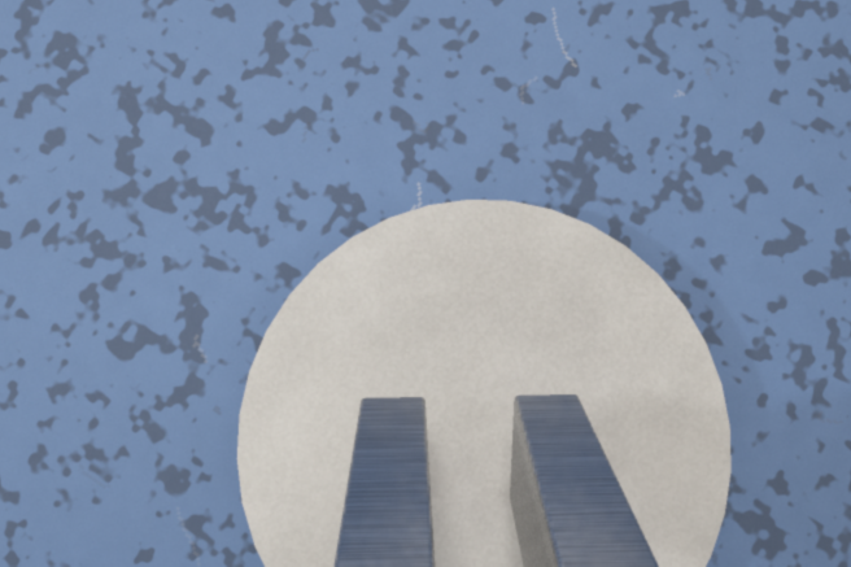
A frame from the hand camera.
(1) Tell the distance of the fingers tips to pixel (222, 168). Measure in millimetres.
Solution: 70 millimetres
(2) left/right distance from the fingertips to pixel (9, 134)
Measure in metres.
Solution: Left by 0.084 metres
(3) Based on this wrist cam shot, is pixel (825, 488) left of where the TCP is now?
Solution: No
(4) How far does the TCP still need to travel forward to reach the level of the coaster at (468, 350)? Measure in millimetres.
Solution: 21 millimetres
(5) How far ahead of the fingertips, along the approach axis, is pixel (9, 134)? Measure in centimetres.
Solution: 4.4 centimetres
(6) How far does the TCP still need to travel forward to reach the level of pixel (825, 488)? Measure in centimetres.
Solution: 1.3 centimetres
